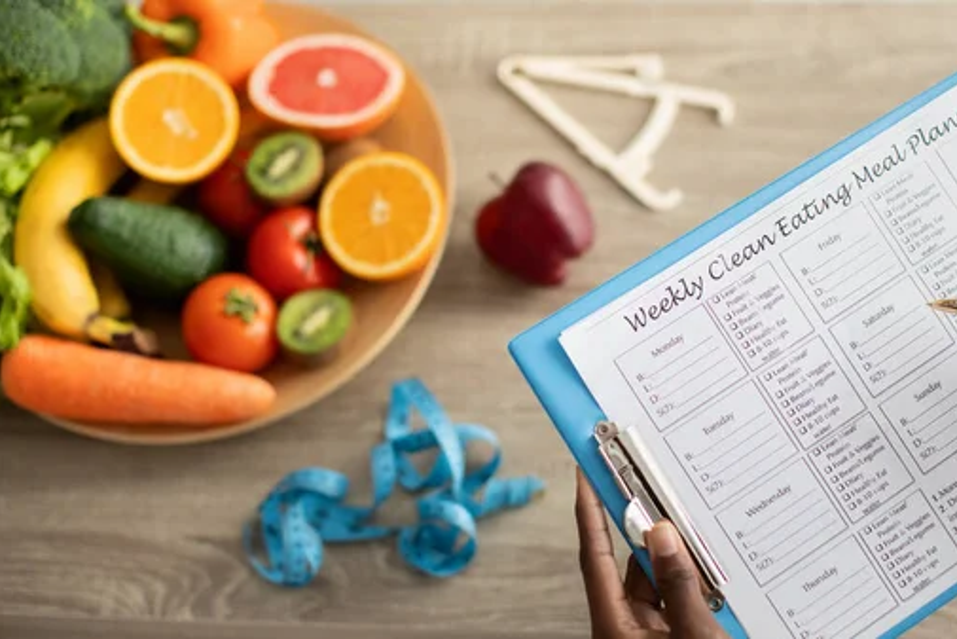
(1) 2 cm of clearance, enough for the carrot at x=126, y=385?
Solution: no
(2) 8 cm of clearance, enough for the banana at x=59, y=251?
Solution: yes
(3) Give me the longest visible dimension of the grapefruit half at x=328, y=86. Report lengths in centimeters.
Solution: approx. 10.2 cm
